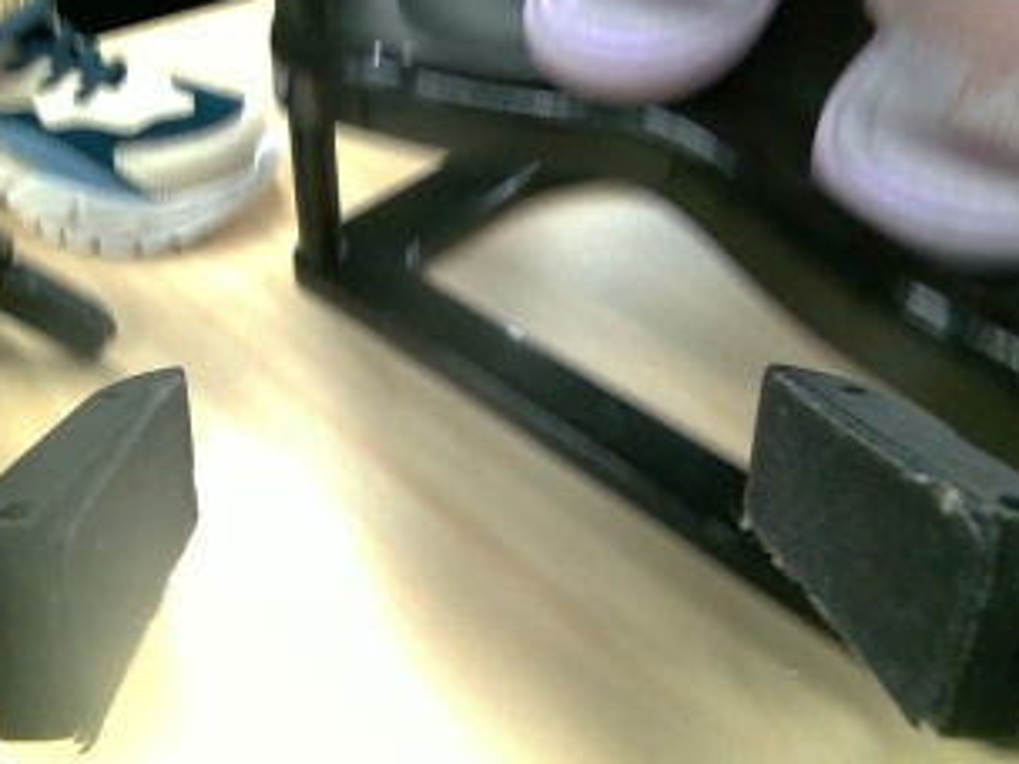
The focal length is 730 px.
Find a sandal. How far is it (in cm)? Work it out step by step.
Pixel: (638, 25)
Endpoints: (527, 31), (759, 31)
Size in pixels = 759 - 527 = 232 px
Actual size ~ 5.0 cm
Depth = focal length * actual size / size in pixels = 730 * 5.0 / 232 = 15.7 cm
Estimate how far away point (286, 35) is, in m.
0.21
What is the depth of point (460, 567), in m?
0.20
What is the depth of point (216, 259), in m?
0.31
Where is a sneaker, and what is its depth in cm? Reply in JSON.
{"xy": [118, 152], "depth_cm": 29.1}
